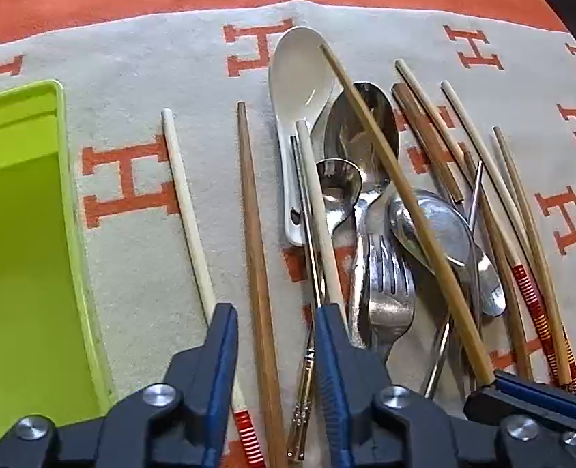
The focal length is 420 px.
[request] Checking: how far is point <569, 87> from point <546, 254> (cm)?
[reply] 19.0
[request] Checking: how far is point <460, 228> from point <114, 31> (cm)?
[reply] 23.0
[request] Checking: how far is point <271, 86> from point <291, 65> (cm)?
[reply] 2.0
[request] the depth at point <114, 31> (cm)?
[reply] 22.3
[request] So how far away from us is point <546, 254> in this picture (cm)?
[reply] 22.5
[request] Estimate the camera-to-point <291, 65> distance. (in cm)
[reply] 21.7
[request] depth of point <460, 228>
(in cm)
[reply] 19.1
